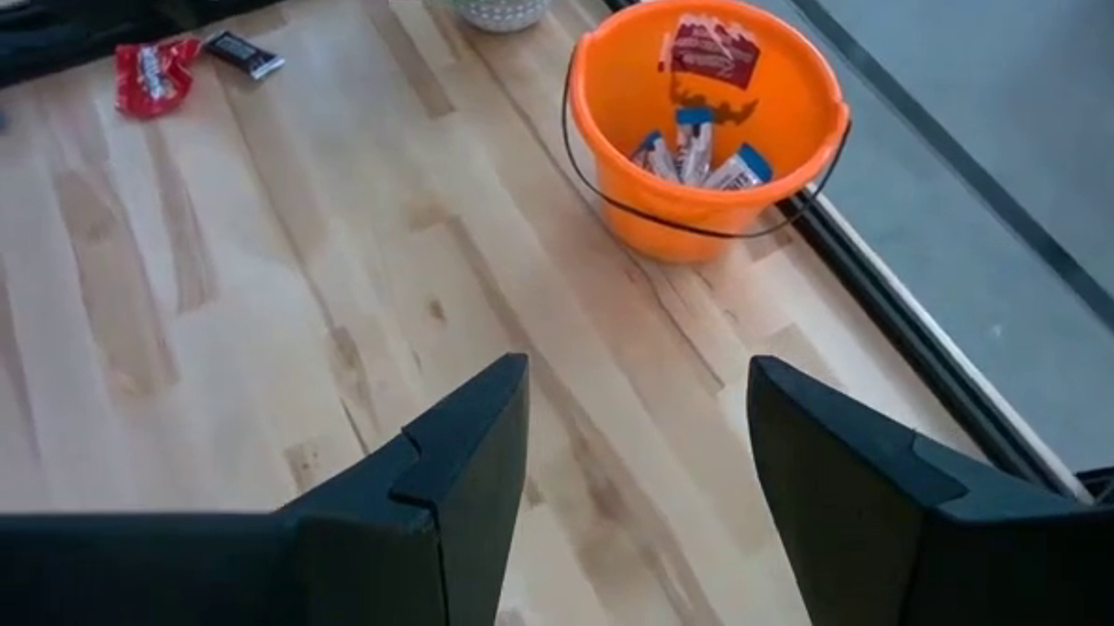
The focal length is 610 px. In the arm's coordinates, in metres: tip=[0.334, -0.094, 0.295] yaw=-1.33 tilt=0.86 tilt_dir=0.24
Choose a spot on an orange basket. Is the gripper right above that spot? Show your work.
Orange basket: pixel (707, 120)
Spot straight below the gripper: (609, 550)
Gap right in the picture ≈ 0.073 m
Gap up in the picture ≈ 0.293 m
Picture right, in the arm's axes = (cos(yaw), sin(yaw)) = (cos(-1.33), sin(-1.33)) = (0.238, -0.971)
Picture up, in the arm's axes = (-sin(yaw), cos(yaw)) = (0.971, 0.238)
Move = gap right * picture right + gap up * picture up = 0.073 * (0.238, -0.971) + 0.293 * (0.971, 0.238) = (0.302, -0.001) m
Goal = tip + move = (0.334, -0.094) + (0.302, -0.001) = (0.636, -0.095) m
Distance to move = sqrt(0.302^2 + (-0.001)^2) = 0.302 m
Lined up (within 0.02 m)? 0.302 >= 0.02, so no
